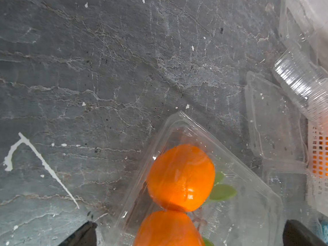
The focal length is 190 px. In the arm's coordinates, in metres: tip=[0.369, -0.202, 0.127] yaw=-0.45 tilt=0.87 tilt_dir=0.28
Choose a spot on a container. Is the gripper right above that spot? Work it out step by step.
Container: pixel (245, 215)
Going straight down, the gripper lands at: (114, 191)
Offset right in the image ~ 0.209 m
Offset up in the image ~ -0.069 m
Image right, in the arm's axes = (cos(yaw), sin(yaw)) = (cos(-0.45), sin(-0.45)) = (0.900, -0.435)
Image up, in the arm's axes = (-sin(yaw), cos(yaw)) = (0.435, 0.900)
Move = offset right * image right + offset up * image up = 0.209 * (0.900, -0.435) + (-0.069) * (0.435, 0.900) = (0.158, -0.153) m
New position = tip + move = (0.369, -0.202) + (0.158, -0.153) = (0.527, -0.355) m
Length of the move = sqrt(0.158**2 + (-0.153)**2) = 0.220 m
Lined up (within 0.02 m)? 0.220 >= 0.02, so no
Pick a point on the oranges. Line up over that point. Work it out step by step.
Oranges: pixel (180, 176)
Going straight down, the gripper lands at: (114, 191)
Offset right in the image ~ 0.032 m
Offset up in the image ~ 0.017 m
Image right, in the arm's axes = (cos(yaw), sin(yaw)) = (cos(-0.45), sin(-0.45)) = (0.900, -0.435)
Image up, in the arm's axes = (-sin(yaw), cos(yaw)) = (0.435, 0.900)
Move = offset right * image right + offset up * image up = 0.032 * (0.900, -0.435) + 0.017 * (0.435, 0.900) = (0.036, 0.001) m
New position = tip + move = (0.369, -0.202) + (0.036, 0.001) = (0.405, -0.201) m
Length of the move = sqrt(0.036**2 + 0.001**2) = 0.036 m
Lined up already (within 0.02 m)? 0.036 >= 0.02, so no
